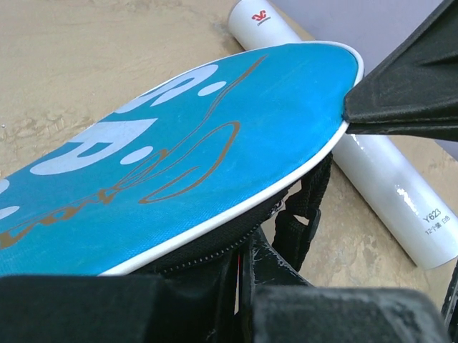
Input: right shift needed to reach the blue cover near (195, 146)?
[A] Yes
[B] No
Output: B
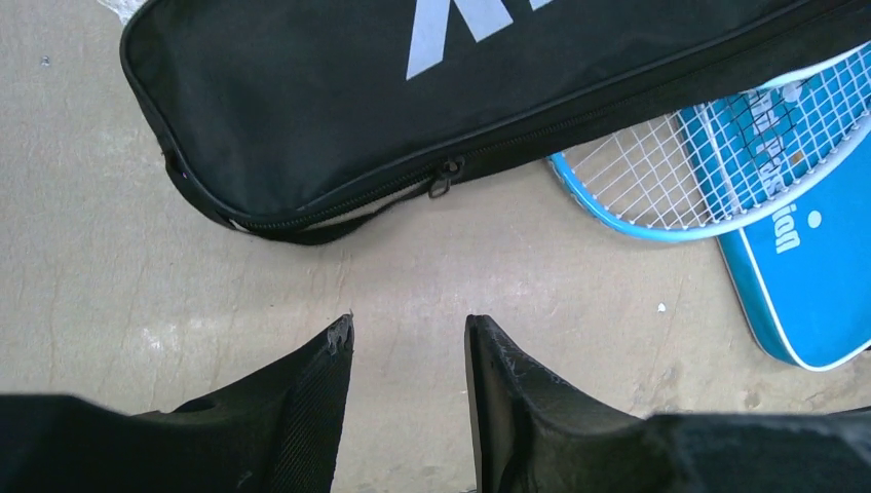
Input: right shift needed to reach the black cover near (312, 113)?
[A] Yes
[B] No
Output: B
